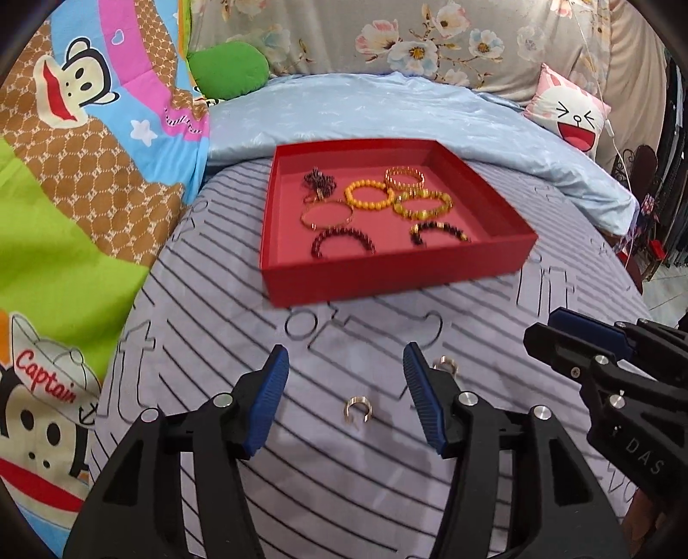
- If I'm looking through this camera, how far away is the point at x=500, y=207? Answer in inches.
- Looks like 9 in.
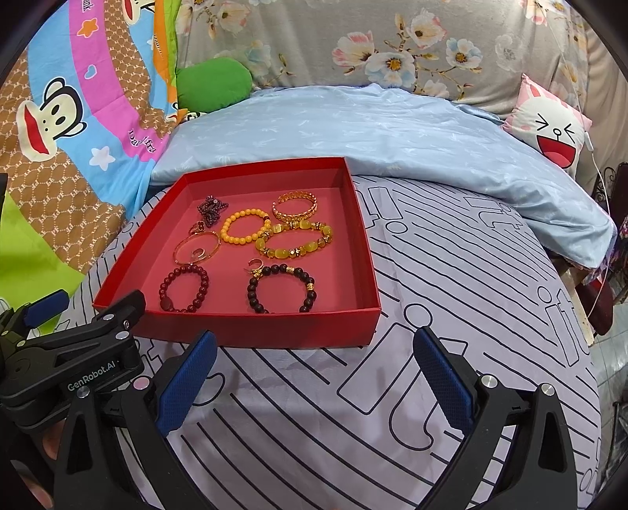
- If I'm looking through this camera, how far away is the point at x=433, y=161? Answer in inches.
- Looks like 13 in.
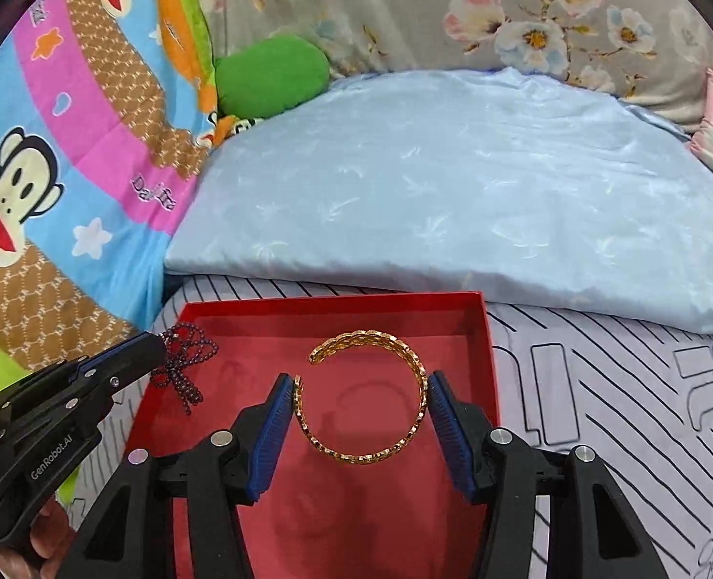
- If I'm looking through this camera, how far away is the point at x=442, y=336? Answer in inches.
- Looks like 8 in.
